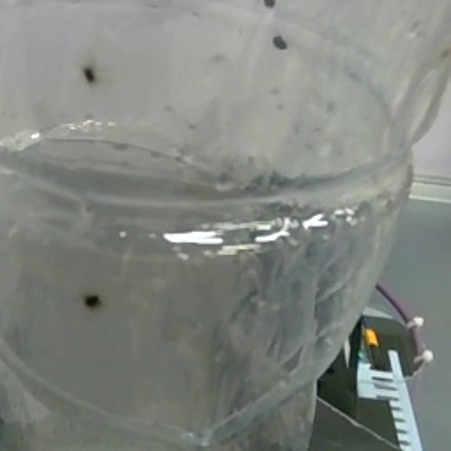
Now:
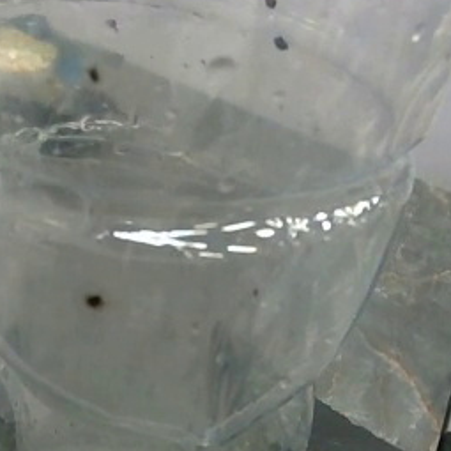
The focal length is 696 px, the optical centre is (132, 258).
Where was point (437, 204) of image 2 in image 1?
hidden
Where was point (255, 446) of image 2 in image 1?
moved
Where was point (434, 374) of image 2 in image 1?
hidden
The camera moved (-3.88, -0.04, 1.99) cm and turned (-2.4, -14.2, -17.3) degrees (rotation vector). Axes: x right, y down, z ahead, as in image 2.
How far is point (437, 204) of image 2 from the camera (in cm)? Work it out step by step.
Same point in image 1: hidden, so can't triangulate
Depth ~ 70.4 cm
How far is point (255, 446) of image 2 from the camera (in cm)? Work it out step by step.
Same point in image 1: it moved, so can't triangulate
Depth ~ 9.0 cm
